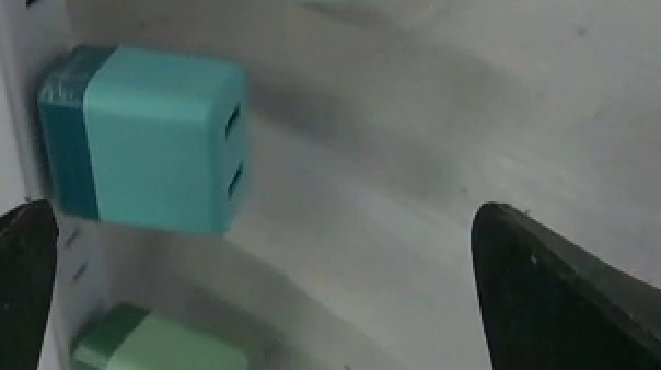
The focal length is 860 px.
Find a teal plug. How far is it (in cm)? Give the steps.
Position in the image: (145, 141)
Opposite edges: (38, 124), (246, 150)
Size in pixels = sqrt((246 - 38)**2 + (150 - 124)**2) = 210 px
Actual size ~ 4.9 cm
Depth = focal length * actual size / size in pixels = 860 * 4.9 / 210 = 20.1 cm
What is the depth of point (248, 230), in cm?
28.3
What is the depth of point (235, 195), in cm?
20.4
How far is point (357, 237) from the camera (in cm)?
25.6
